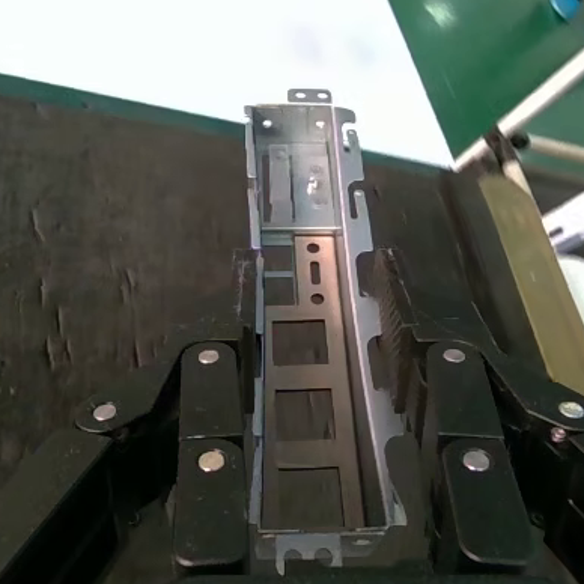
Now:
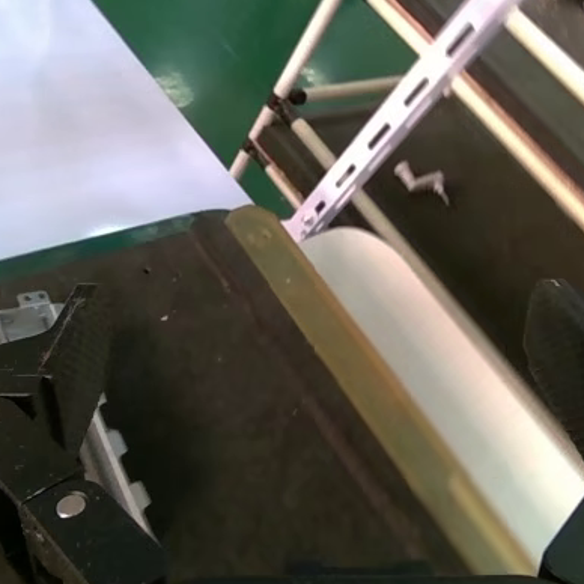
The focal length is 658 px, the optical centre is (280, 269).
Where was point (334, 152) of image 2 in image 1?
[540, 210]
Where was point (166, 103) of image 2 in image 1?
[413, 73]
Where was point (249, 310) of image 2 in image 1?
[478, 290]
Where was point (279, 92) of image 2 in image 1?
[503, 129]
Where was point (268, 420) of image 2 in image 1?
hidden
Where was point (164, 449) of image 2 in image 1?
hidden
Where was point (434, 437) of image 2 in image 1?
out of view
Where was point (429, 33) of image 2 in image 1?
out of view
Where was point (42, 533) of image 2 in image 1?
on the gripper
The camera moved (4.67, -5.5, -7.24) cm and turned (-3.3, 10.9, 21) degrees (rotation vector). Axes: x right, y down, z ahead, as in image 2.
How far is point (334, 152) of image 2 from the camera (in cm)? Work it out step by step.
In image 1: (540, 210)
Lens distortion: small
Without the rotation = (540, 210) rotated by (3.3, -10.9, -21) degrees = (366, 112)
Disparity in y = 112 - 152 = -40 px
Pixels from centre = 112 - 269 = -157 px
Depth = (focal length * move down - pixels from centre * move ahead) / disparity = (658 * (-5.5) - (-157) * (-7.24)) / (-40) = (-3619 - 1136.68) / (-40) = -4755.68 / (-40) = 118.9 cm
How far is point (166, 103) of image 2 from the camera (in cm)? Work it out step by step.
In image 1: (413, 73)
Lens distortion: small
Without the rotation = (413, 73) rotated by (3.3, -10.9, -21) degrees = (204, 21)
Disparity in y = 21 - 103 = -82 px
Pixels from centre = 21 - 269 = -248 px
Depth = (focal length * move down - pixels from centre * move ahead) / disparity = (658 * (-5.5) - (-248) * (-7.24)) / (-82) = (-3619 - 1795.52) / (-82) = -5414.52 / (-82) = 66.0 cm
